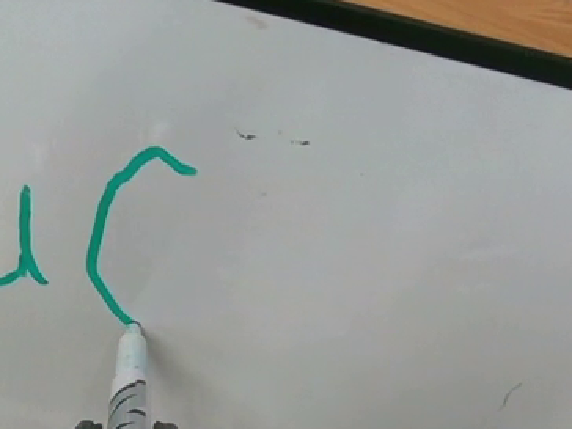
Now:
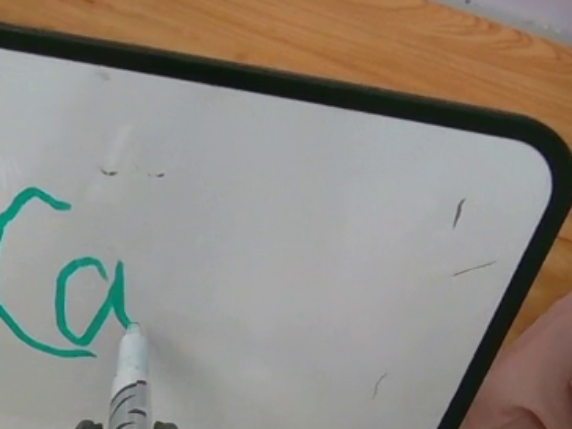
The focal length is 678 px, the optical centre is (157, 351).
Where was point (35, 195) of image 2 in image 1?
[157, 156]
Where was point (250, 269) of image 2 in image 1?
[390, 257]
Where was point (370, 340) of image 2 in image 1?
[511, 345]
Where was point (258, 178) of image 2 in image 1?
[418, 154]
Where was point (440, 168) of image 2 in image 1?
out of view
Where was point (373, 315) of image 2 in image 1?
[520, 318]
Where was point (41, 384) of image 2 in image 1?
hidden
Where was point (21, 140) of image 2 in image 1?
[151, 92]
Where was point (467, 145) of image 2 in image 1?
out of view
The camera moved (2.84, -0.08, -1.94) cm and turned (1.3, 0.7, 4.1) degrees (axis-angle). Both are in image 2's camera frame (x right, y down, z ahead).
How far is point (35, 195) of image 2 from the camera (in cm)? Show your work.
Same point in image 1: (157, 156)
Lens distortion: small
With the camera's turn undone = (157, 156) rotated by (-1.3, -0.7, -4.1) degrees = (135, 173)
Disparity in x = 135 - 35 = 100 px
Pixels from centre = 135 - 157 = -22 px
Depth = (focal length × move right - pixels from centre × move ahead) / disparity = (678 × 2.84 - (-22) × (-1.94)) / 100 = (1925.52 - 42.68) / 100 = 1882.84 / 100 = 18.8 cm
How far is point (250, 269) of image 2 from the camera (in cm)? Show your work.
Same point in image 1: (390, 257)
Lens distortion: small
With the camera's turn undone = (390, 257) rotated by (-1.3, -0.7, -4.1) degrees = (373, 257)
Disparity in x = 373 - 250 = 123 px
Pixels from centre = 373 - 157 = 216 px
Depth = (focal length × move right - pixels from centre × move ahead) / disparity = (678 × 2.84 - 216 × (-1.94)) / 123 = (1925.52 - (-419.04)) / 123 = 2344.56 / 123 = 19.1 cm
